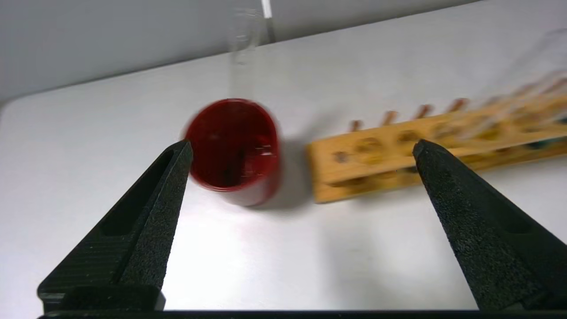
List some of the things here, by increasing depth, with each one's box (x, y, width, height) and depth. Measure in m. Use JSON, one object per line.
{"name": "wooden test tube rack", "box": [307, 94, 260, 109], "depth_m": 0.215}
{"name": "red cup", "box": [185, 98, 95, 108], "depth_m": 0.300}

